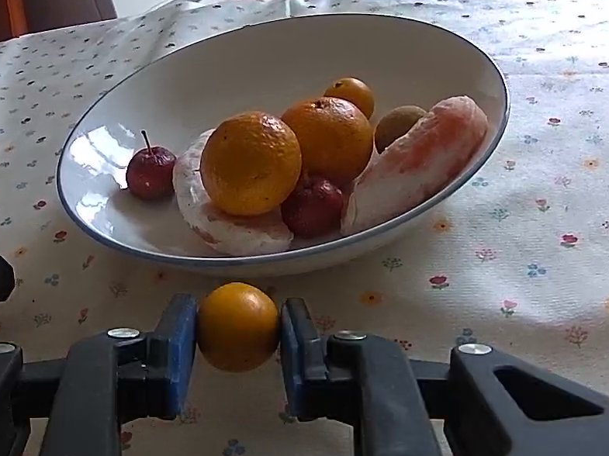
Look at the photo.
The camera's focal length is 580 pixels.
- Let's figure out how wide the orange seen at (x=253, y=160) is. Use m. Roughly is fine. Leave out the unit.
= 0.04
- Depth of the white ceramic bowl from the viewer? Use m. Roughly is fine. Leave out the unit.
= 0.33
